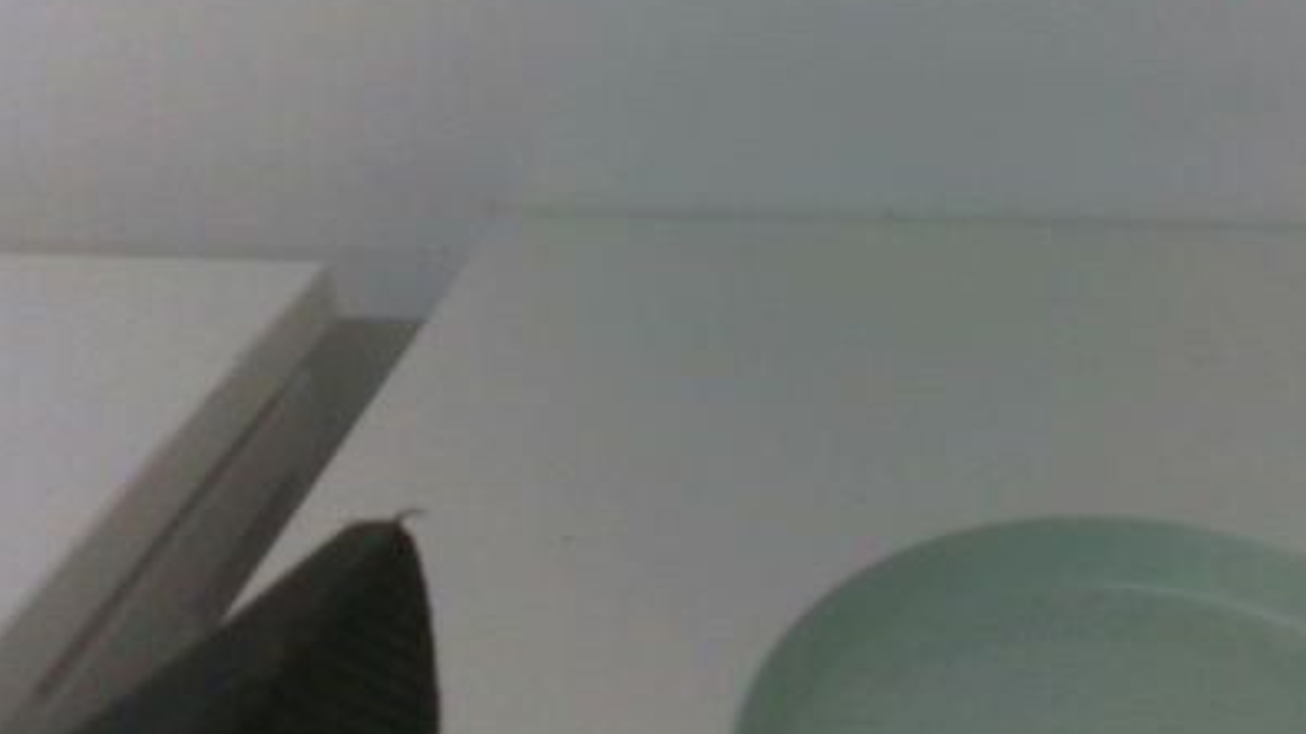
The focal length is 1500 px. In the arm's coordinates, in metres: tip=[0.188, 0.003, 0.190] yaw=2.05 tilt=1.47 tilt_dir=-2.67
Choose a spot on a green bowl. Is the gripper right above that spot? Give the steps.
Green bowl: pixel (1056, 679)
Where the gripper would land: below the picture
Error right in the picture ≈ 0.058 m
Error up in the picture ≈ 0.200 m
Picture right, in the arm's axes = (cos(yaw), sin(yaw)) = (cos(2.05), sin(2.05)) = (-0.461, 0.887)
Picture up, in the arm's axes = (-sin(yaw), cos(yaw)) = (-0.887, -0.461)
Move = error right × picture right + error up × picture up = 0.058 × (-0.461, 0.887) + 0.200 × (-0.887, -0.461) = (-0.204, -0.041) m
Target = tip + move = (0.188, 0.003) + (-0.204, -0.041) = (-0.016, -0.038) m
Length of the move = √((-0.204)² + (-0.041)²) = 0.208 m
Lined up (within 0.02 m)? 0.208 ≥ 0.02, so no
